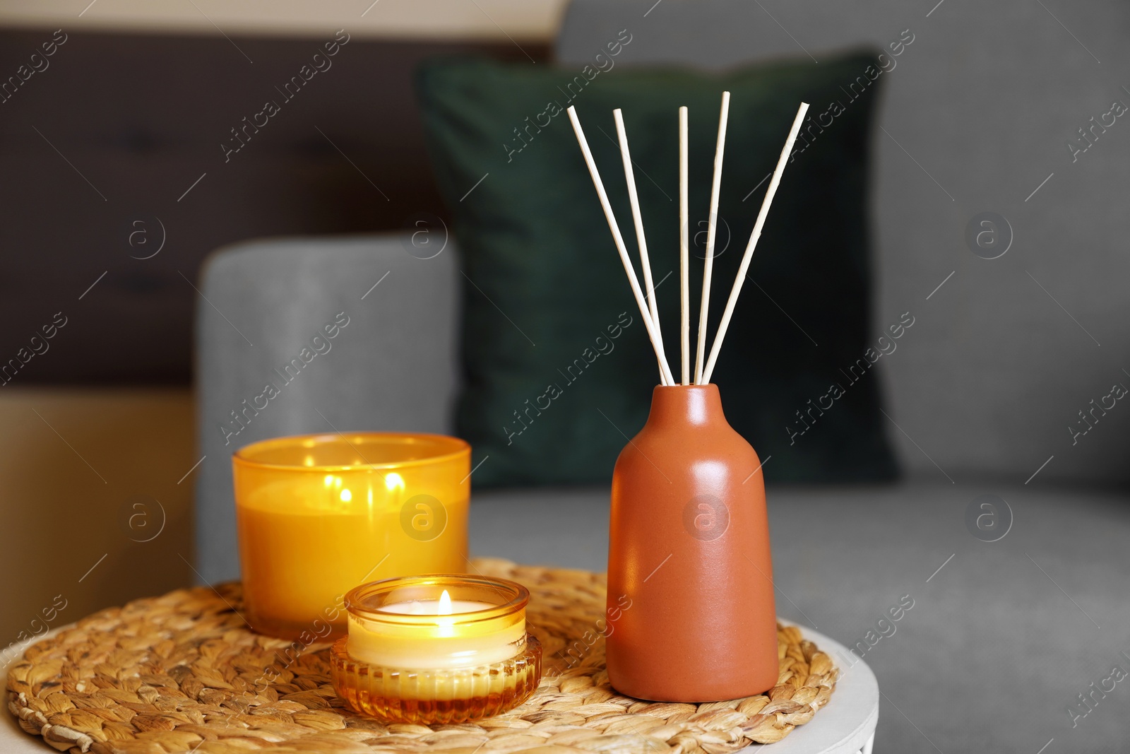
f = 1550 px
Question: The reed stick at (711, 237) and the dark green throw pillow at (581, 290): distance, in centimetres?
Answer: My estimate is 52.5 centimetres.

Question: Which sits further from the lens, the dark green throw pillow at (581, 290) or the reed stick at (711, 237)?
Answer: The dark green throw pillow is more distant.

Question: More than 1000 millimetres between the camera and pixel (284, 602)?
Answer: Nope.

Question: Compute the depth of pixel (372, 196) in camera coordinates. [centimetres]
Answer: 169.4 centimetres or so.

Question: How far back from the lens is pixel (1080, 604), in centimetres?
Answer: It's about 96.9 centimetres away.

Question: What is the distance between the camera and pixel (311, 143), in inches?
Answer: It's roughly 66.5 inches from the lens.

